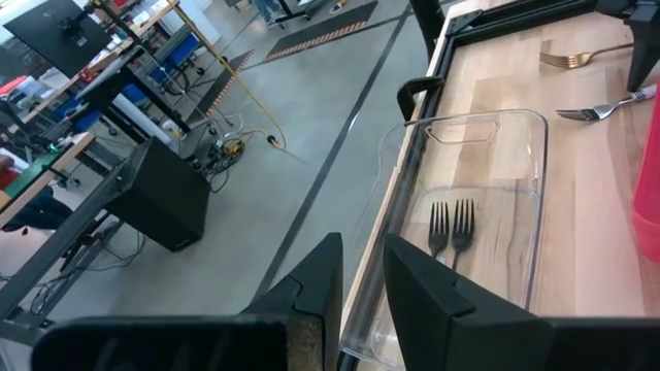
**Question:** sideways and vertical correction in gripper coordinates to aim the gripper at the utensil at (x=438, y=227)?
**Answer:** To line the gripper up with the utensil at (x=438, y=227) in its own frame, it should move 11.4 cm right and 12.2 cm down.

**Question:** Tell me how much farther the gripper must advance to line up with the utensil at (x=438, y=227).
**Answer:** Something like 25.8 cm.

